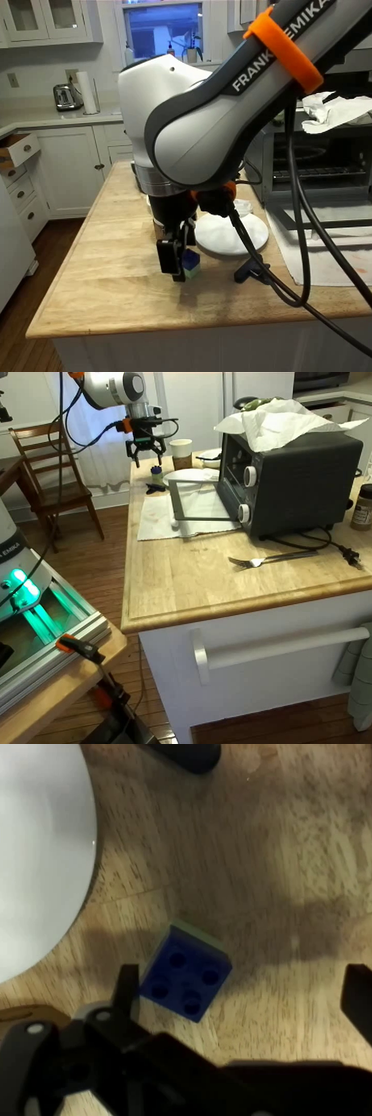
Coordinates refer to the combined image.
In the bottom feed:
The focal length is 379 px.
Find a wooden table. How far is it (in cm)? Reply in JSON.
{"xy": [303, 843], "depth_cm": 19.0}
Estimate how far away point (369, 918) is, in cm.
19.9
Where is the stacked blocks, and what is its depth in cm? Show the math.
Location: (186, 974)
Opposite edges: (154, 954), (217, 991)
Apparent span = sqrt((217 - 154)^2 + (991 - 954)^2) = 73 px
True span: about 3.3 cm
Depth = focal length * true span / apparent span = 379 * 3.3 / 73 = 17.1 cm
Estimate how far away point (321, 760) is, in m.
0.180
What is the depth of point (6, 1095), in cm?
8.4
